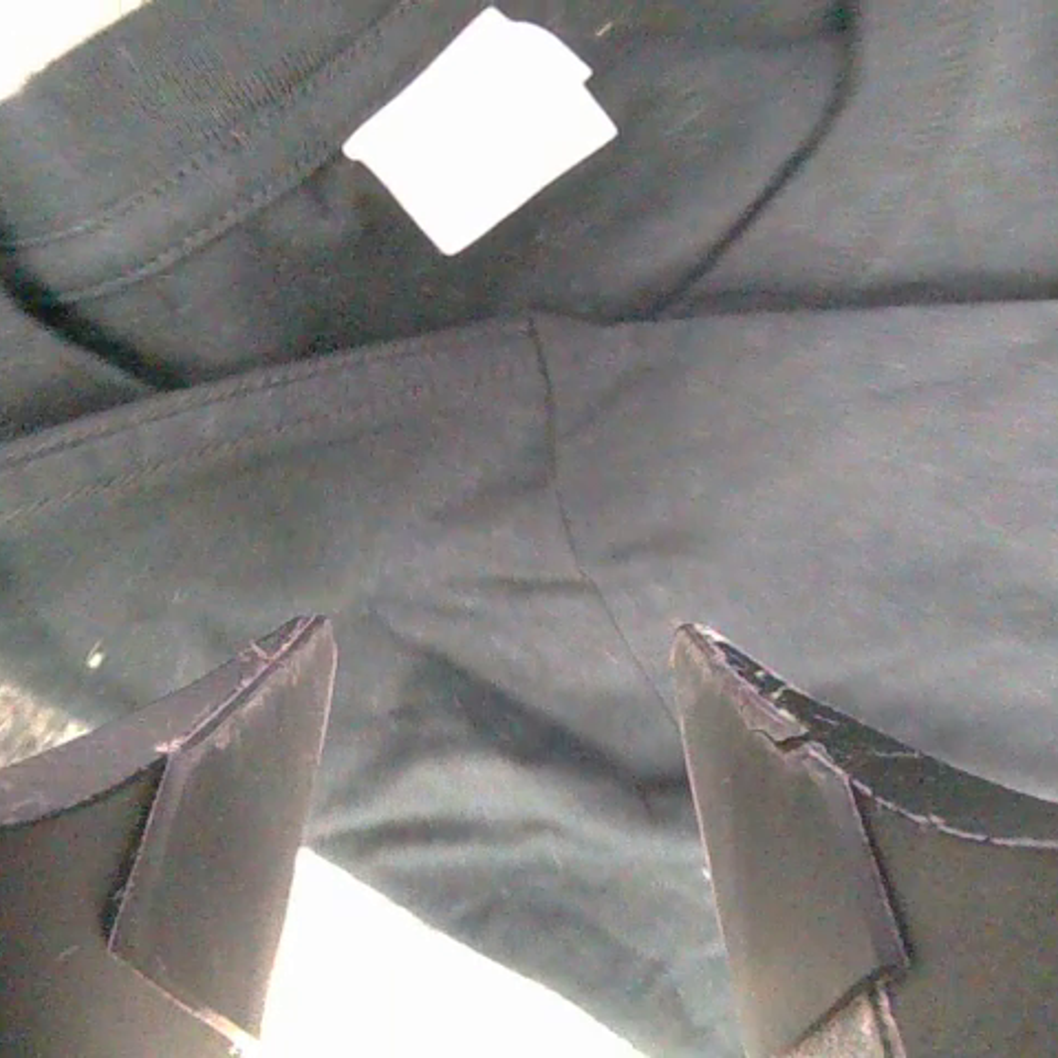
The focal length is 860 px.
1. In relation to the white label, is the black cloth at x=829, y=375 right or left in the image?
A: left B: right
B
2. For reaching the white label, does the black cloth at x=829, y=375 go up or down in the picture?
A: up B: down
A
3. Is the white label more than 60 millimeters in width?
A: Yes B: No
B
